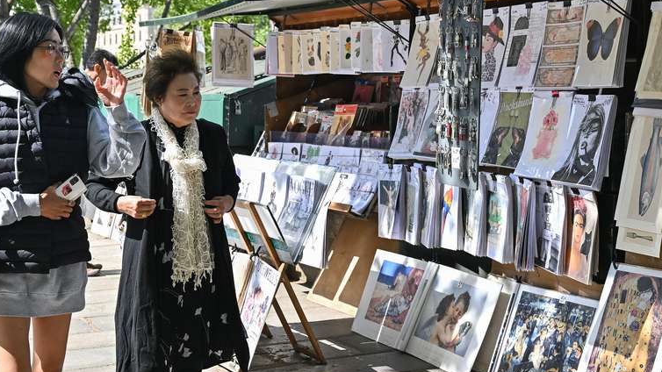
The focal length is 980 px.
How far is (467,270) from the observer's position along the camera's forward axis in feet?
20.9

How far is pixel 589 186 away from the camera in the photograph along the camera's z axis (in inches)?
201

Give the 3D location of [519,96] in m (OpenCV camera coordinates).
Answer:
(1.12, -0.54, 5.77)

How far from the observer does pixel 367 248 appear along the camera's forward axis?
7549 mm

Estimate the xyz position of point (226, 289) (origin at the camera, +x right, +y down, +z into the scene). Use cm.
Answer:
(-48, 48, 453)

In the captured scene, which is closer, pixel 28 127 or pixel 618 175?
pixel 28 127

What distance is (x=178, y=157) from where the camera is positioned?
4.34 m

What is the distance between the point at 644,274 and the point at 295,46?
4.20 m

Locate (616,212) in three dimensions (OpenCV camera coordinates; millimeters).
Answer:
(1465, 136, 4928)

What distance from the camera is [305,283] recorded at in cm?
848

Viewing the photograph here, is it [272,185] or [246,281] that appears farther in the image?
[272,185]

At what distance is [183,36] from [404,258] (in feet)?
8.59

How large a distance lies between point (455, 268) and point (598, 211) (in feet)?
5.15

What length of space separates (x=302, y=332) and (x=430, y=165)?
4.91 ft

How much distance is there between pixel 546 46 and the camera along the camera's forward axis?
5.50 m

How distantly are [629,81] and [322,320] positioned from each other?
314 centimetres

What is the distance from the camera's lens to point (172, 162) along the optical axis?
4327mm

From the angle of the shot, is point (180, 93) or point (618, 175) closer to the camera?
point (180, 93)

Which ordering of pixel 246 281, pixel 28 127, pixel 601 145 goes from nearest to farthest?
1. pixel 28 127
2. pixel 601 145
3. pixel 246 281

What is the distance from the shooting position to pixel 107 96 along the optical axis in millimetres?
3960

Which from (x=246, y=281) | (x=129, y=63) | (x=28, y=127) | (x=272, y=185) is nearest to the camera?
(x=28, y=127)

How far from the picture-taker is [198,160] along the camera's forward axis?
14.4 ft

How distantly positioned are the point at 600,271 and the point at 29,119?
3.10 meters
